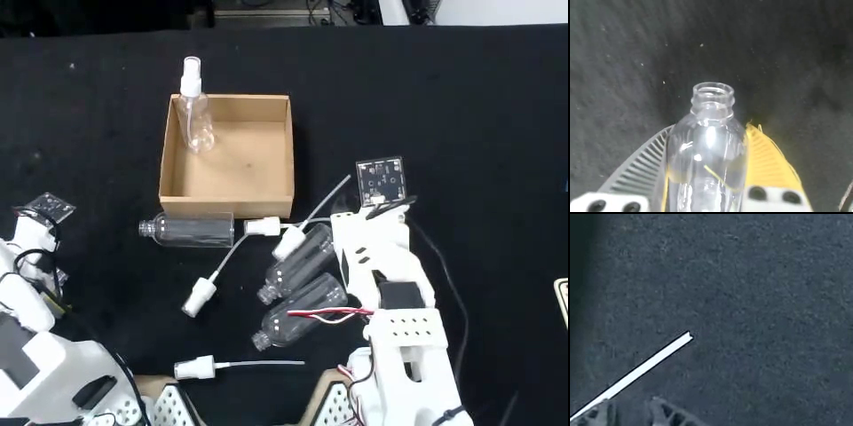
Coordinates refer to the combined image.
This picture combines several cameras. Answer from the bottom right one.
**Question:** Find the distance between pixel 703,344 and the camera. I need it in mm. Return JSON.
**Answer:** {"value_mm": 215}

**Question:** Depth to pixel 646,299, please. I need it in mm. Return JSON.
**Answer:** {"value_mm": 222}

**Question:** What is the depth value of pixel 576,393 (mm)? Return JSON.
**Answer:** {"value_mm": 194}

